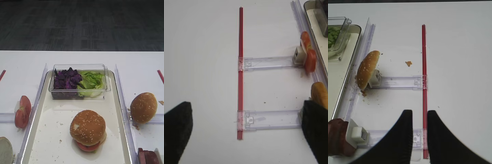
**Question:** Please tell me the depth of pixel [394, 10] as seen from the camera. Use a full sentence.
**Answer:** From the viewpoint of this photo, pixel [394, 10] is 0.595 m away.

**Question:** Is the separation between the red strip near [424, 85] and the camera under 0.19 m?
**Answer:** No.

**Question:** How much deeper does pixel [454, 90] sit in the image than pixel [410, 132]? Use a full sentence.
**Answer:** Pixel [454, 90] is farther from the camera than pixel [410, 132] by 0.284 m.

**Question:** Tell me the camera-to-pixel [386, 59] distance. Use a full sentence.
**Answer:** Along the camera's viewing axis, pixel [386, 59] is 0.461 m out.

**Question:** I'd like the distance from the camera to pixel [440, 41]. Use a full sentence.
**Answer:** The distance from the camera to pixel [440, 41] is 0.489 m.

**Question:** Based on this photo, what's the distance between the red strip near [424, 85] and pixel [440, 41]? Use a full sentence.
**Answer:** The actual distance between the red strip near [424, 85] and pixel [440, 41] is close to 0.167 m.

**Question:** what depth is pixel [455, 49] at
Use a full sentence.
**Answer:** Seen from the camera, pixel [455, 49] lies at a depth of 0.466 m.

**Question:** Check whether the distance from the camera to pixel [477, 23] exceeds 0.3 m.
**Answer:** Yes.

